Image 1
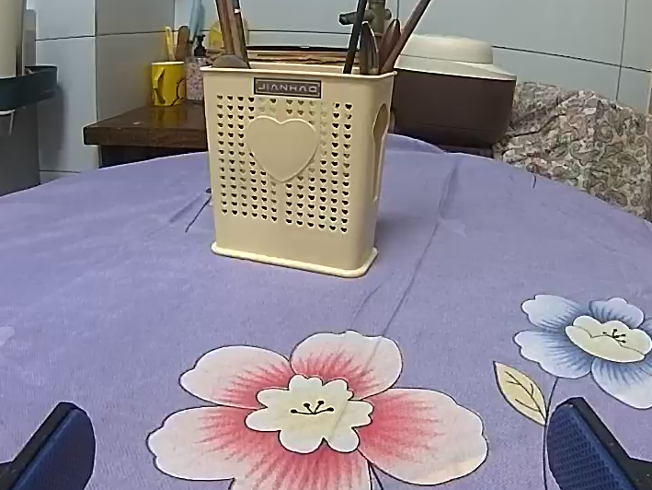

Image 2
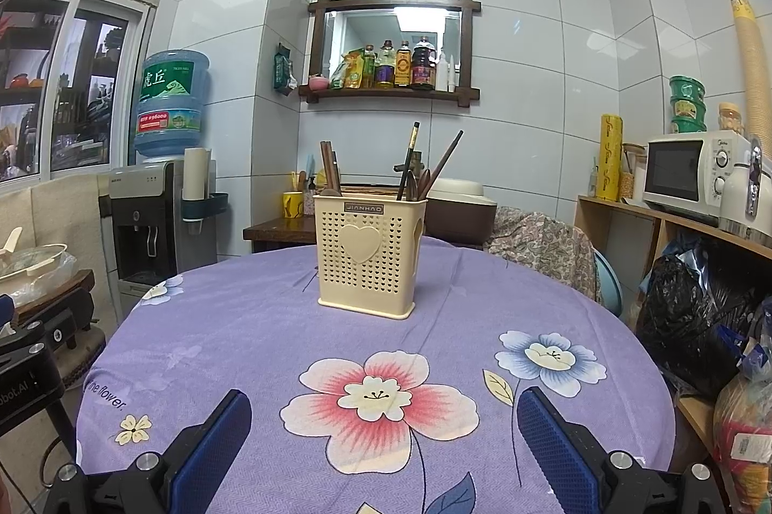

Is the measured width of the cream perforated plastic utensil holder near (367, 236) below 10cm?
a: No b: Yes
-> a
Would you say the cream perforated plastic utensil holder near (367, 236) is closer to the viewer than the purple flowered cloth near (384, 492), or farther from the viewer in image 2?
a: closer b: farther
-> b
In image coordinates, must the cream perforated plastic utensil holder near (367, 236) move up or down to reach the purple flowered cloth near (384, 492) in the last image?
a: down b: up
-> a
